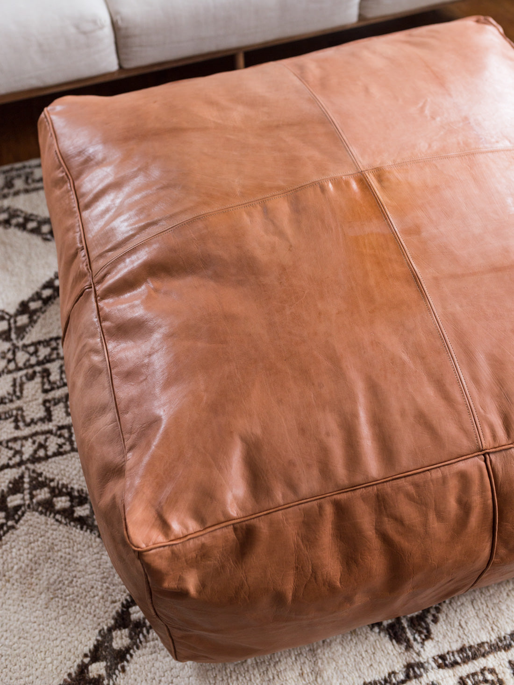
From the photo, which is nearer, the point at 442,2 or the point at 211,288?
the point at 211,288

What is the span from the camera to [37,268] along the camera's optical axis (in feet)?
4.62

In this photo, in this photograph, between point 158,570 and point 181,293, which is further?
point 181,293

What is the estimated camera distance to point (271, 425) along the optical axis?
24.7 inches

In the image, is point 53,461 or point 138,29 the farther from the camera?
point 138,29

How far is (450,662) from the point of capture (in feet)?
2.97

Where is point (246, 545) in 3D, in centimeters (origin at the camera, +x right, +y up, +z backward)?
(-1, -22, -61)

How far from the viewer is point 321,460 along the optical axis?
0.62m

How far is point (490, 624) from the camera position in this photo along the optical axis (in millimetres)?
935

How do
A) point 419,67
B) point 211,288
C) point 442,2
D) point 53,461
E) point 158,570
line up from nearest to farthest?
point 158,570 < point 211,288 < point 419,67 < point 53,461 < point 442,2

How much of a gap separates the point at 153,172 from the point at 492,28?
2.40ft

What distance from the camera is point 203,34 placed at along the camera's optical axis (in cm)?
153

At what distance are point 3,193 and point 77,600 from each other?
113 centimetres

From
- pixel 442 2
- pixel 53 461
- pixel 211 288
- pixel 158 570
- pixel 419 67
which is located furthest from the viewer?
pixel 442 2

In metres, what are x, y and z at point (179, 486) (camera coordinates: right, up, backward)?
(-0.08, -0.16, -0.60)

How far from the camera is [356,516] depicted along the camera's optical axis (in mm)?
627

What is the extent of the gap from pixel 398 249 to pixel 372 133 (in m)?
0.22

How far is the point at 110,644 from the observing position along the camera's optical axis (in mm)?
933

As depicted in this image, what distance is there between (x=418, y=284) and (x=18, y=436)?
2.90ft

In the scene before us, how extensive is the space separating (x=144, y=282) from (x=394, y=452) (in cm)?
39

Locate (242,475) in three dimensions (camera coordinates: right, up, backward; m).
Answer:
(-0.02, -0.15, -0.62)

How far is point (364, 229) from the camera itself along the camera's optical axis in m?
0.74

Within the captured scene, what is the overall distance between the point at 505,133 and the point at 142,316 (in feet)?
1.96
